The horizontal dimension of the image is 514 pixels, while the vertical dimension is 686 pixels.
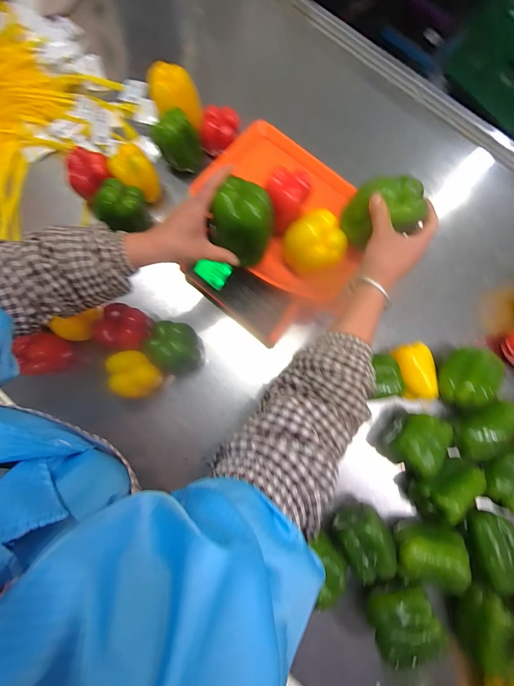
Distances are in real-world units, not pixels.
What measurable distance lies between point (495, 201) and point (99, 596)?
0.908 m

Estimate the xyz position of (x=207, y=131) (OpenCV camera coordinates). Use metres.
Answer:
(-0.095, -0.405, 0.568)

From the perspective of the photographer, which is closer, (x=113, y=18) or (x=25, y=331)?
(x=25, y=331)

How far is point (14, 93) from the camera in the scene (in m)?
0.578

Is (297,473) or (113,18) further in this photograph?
(113,18)

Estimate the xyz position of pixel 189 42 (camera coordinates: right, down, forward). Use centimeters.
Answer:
(-19.7, -87.5, 86.3)

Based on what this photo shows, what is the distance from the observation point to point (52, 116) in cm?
59.6

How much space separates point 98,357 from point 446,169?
2.757ft

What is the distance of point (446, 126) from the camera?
64.3cm

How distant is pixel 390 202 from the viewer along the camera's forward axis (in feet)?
1.209

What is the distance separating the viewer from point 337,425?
293 mm

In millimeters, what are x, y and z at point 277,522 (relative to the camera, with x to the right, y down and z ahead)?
(15, 132, 218)

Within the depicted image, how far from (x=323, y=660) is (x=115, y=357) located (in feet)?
2.139

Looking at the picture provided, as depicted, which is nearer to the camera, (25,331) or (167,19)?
(25,331)

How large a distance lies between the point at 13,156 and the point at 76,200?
0.442 ft

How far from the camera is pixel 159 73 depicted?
535 millimetres

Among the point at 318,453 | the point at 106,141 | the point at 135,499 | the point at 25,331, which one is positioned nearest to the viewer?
the point at 135,499

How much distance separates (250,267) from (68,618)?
404 millimetres

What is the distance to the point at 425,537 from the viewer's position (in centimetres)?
46.3

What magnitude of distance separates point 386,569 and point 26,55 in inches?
44.72

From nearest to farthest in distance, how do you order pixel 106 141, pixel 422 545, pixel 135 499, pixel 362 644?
pixel 135 499 < pixel 422 545 < pixel 362 644 < pixel 106 141

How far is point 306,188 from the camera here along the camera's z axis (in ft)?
1.319

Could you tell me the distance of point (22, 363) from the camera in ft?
1.526
